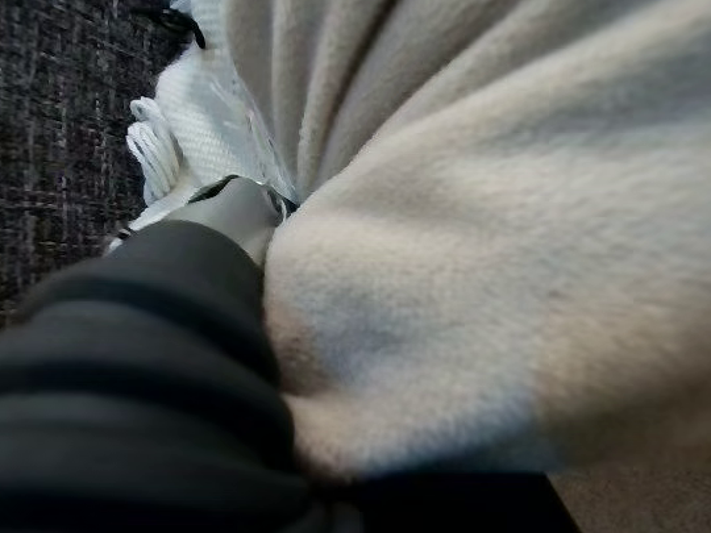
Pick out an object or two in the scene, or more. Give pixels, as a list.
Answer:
- fabric (552, 228)

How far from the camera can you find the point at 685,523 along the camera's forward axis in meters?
0.332

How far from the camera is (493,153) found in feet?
0.178

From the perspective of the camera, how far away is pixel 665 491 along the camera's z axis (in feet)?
1.105

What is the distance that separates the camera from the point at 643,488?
0.343 meters
